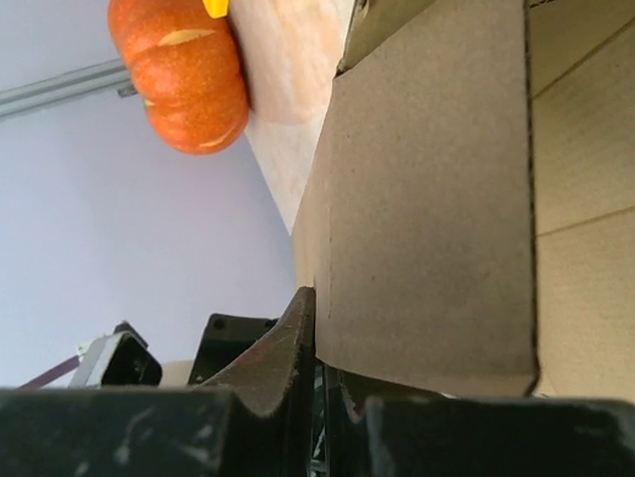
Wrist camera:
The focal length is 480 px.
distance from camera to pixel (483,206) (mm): 69
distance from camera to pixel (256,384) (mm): 78
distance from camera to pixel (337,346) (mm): 96
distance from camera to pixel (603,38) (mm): 151
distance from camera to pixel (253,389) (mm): 74
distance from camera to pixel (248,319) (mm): 310
